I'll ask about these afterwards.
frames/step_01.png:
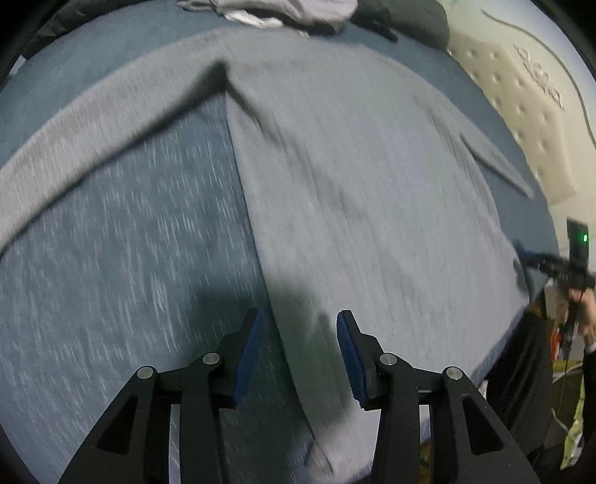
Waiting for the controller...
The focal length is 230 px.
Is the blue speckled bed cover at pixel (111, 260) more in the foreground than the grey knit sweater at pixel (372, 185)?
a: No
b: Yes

b: Yes

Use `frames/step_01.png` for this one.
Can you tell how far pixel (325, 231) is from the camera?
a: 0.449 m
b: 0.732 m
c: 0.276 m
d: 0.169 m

d: 0.169 m

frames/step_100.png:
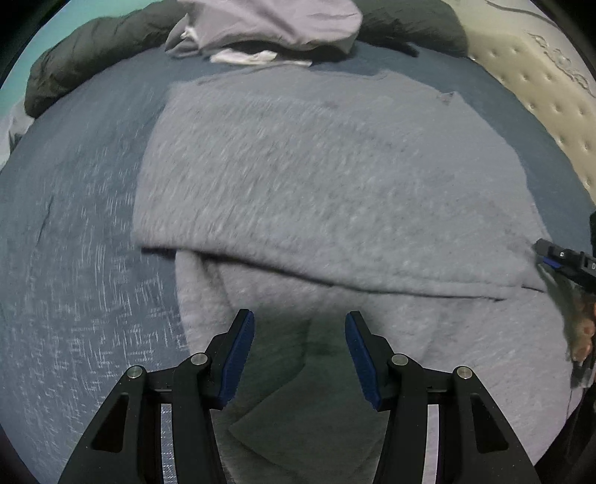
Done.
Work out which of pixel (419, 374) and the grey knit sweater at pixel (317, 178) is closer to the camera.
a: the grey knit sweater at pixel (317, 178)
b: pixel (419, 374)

b: pixel (419, 374)

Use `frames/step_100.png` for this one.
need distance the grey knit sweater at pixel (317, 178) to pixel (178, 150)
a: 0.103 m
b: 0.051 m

a: 0.103 m

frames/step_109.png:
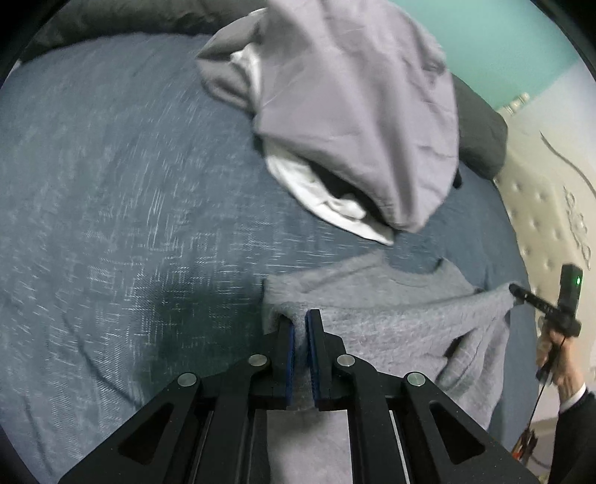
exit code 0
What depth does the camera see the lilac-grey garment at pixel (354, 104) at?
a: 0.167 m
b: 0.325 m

a: 0.167 m

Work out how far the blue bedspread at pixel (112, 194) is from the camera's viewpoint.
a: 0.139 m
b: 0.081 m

a: 0.139 m

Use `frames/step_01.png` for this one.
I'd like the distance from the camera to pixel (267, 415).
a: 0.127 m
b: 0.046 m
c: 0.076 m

a: 0.127 m

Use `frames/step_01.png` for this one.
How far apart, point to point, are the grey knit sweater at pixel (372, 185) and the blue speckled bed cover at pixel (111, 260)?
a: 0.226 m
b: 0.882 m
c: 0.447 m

a: 0.226 m

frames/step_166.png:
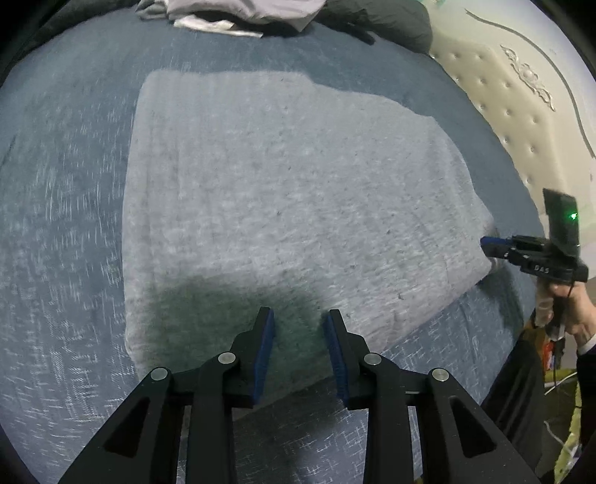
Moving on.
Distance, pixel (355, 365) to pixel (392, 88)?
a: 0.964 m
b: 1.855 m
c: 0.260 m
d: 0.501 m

d: 0.501 m

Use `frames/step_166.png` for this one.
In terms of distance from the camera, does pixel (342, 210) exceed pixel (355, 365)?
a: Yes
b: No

a: Yes

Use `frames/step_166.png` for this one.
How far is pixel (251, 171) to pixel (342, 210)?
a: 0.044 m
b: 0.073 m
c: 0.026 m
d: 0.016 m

b: 0.073 m

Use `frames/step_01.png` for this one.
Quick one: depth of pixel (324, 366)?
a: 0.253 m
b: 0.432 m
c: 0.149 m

c: 0.149 m

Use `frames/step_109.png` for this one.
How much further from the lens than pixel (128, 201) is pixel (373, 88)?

0.024 m

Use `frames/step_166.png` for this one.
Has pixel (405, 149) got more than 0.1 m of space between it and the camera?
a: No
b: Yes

b: Yes

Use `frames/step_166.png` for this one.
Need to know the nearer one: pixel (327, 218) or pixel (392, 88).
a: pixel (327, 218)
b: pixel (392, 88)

a: pixel (327, 218)

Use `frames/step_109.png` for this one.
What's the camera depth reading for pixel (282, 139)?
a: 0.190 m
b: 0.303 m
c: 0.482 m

a: 0.190 m

